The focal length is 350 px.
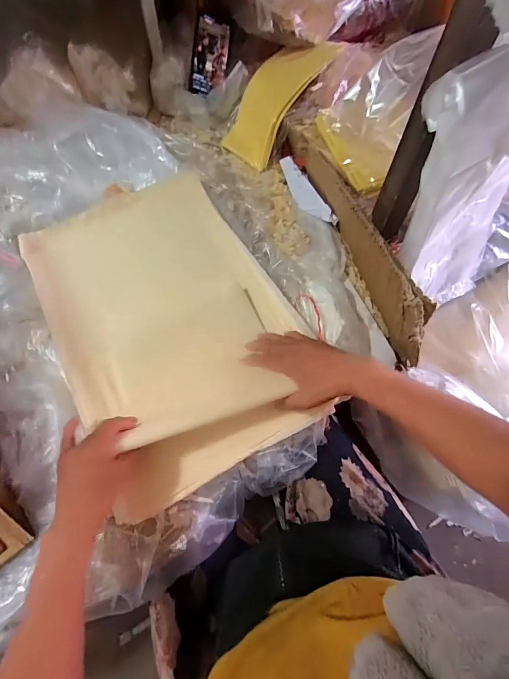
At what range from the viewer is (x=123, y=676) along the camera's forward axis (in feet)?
2.226

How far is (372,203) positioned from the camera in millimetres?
545

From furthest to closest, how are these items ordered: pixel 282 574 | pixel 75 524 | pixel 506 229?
pixel 506 229 → pixel 282 574 → pixel 75 524

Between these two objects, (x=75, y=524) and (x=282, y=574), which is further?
(x=282, y=574)

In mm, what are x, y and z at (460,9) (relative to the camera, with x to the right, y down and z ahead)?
(187, -300, 319)

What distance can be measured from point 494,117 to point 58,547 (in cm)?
56.3

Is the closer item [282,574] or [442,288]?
[282,574]

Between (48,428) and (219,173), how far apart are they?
0.520 m

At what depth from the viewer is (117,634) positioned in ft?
2.310

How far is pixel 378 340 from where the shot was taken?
545 mm

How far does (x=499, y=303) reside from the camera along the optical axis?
0.790 m

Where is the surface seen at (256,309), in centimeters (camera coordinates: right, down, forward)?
(0.3, -4.6, 54.4)

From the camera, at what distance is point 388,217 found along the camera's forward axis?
1.714 feet

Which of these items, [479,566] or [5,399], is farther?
[479,566]

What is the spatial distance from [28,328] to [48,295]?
6.4cm

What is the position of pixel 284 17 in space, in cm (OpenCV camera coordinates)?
(5.7, -59.8, 65.3)

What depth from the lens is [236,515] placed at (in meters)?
0.474

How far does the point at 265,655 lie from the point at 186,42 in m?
0.961

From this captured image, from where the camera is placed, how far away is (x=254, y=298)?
1.802 feet

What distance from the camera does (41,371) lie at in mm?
497

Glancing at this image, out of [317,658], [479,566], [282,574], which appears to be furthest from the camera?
[479,566]

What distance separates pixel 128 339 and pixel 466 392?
607 millimetres

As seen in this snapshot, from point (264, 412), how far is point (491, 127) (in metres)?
0.392
